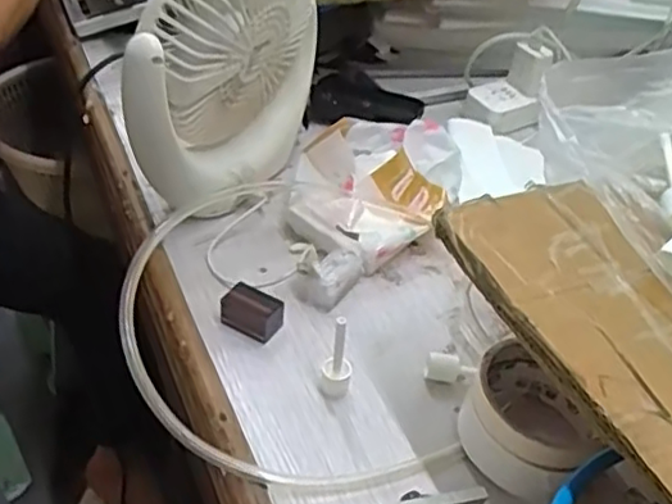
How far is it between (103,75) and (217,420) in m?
0.459

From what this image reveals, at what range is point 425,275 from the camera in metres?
0.576

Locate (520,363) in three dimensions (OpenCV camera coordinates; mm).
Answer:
(120, 73, 474)

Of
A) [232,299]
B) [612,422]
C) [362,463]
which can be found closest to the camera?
[612,422]

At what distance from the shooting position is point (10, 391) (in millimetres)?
1451

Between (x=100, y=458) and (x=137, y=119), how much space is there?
2.221 ft

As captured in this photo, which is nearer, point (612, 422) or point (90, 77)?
point (612, 422)

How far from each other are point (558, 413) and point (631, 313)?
0.151 metres

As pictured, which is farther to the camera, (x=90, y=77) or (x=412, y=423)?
(x=90, y=77)

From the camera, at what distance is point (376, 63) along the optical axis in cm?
85.8

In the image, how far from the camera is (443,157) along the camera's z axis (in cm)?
60.9

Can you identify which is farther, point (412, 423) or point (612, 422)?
point (412, 423)

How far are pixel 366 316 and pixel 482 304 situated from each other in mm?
88

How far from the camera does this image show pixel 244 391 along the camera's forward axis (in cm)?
48.3

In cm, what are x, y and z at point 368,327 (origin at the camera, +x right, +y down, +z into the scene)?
(2.4, 5.5, 53.5)

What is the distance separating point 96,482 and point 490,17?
83.0 cm

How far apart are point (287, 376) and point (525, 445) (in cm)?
16.4

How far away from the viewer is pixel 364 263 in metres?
0.562

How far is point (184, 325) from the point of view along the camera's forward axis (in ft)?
1.659

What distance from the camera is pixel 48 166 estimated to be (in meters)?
0.940

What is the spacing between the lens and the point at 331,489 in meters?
0.424

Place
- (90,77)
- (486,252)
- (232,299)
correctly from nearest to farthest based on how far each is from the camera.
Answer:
(486,252) → (232,299) → (90,77)

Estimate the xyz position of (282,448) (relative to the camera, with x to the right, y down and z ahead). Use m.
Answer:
(-0.032, 0.119, 0.444)
